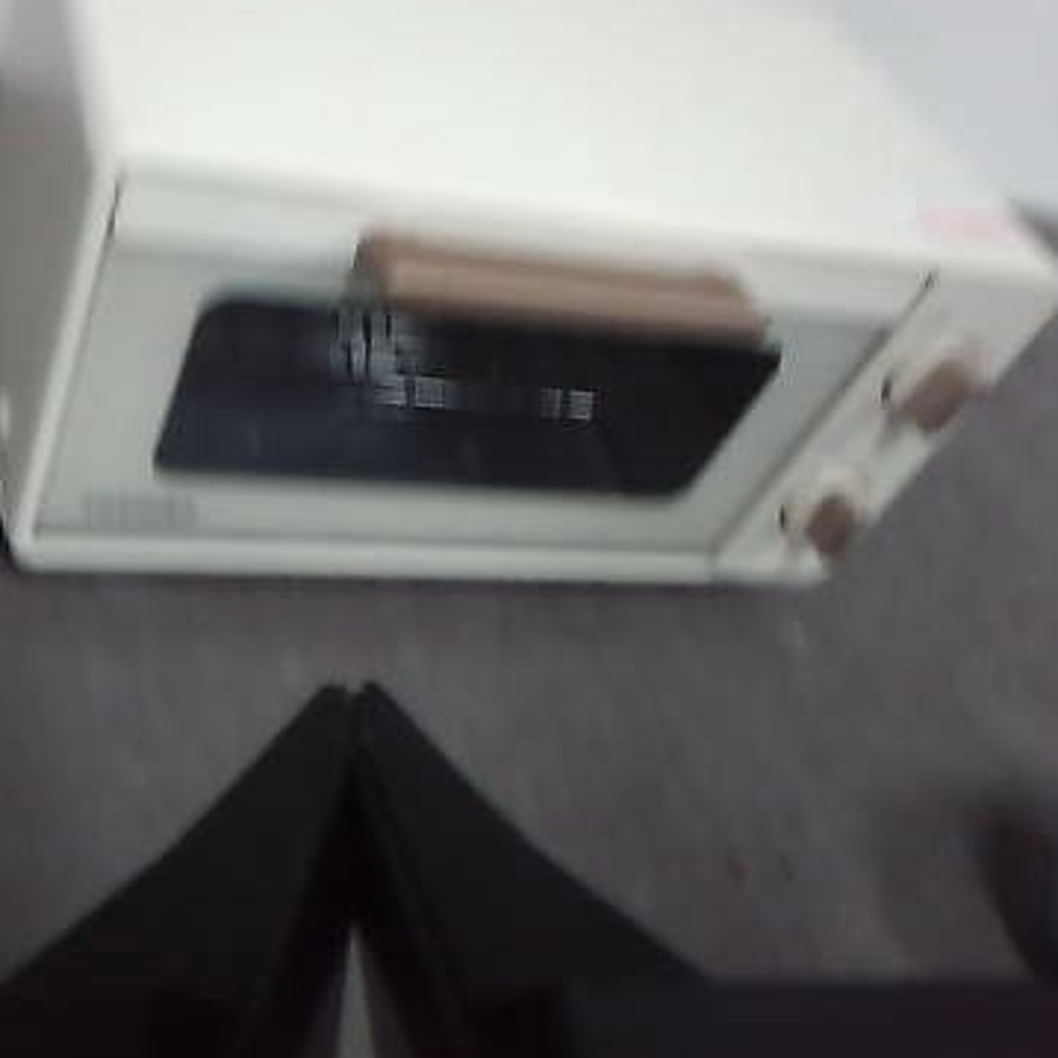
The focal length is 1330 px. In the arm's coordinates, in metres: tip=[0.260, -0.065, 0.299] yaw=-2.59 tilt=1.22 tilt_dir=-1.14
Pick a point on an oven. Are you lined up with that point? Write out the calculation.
Oven: pixel (475, 281)
Spot straight below the gripper: below the picture
Error right in the picture ≈ 0.071 m
Error up in the picture ≈ 0.243 m
Picture right, in the arm's axes = (cos(yaw), sin(yaw)) = (cos(-2.59), sin(-2.59)) = (-0.852, -0.524)
Picture up, in the arm's axes = (-sin(yaw), cos(yaw)) = (0.524, -0.852)
Move = error right × picture right + error up × picture up = 0.071 × (-0.852, -0.524) + 0.243 × (0.524, -0.852) = (0.067, -0.244) m
Target = tip + move = (0.260, -0.065) + (0.067, -0.244) = (0.327, -0.309) m
Distance to move = √(0.067² + (-0.244)²) = 0.253 m
Lined up (within 0.02 m)? 0.253 ≥ 0.02, so no
